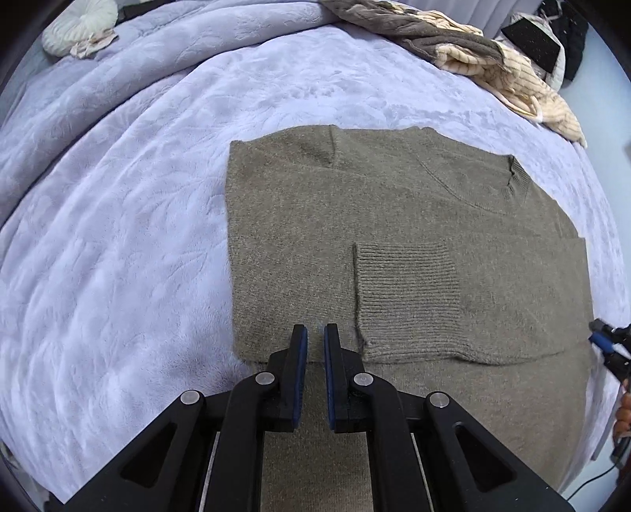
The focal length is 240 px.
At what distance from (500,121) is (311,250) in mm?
367

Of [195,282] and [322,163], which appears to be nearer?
[195,282]

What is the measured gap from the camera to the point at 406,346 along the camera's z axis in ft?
0.445

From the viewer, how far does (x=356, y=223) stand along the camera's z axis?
0.168 m

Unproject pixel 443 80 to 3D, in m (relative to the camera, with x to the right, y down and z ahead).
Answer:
(0.206, -0.307, 0.266)

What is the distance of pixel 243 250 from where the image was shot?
0.146 meters

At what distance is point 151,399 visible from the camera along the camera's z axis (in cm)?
11.8

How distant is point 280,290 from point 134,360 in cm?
11.9

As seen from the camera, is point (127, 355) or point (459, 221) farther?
point (459, 221)

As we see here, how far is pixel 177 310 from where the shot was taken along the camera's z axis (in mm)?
141

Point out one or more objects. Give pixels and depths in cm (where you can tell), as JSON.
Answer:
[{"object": "blanket", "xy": [118, 236], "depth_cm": 14.7}, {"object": "striped cloth", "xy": [512, 82]}]

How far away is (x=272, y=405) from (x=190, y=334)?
0.321 ft

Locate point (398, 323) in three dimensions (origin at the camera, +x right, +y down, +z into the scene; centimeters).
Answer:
(5.1, 3.5, 14.4)

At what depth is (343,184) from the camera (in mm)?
176

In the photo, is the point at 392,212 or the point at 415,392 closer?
the point at 415,392

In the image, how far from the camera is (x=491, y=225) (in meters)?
0.184

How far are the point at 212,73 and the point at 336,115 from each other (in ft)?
0.598

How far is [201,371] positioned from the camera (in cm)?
13.2
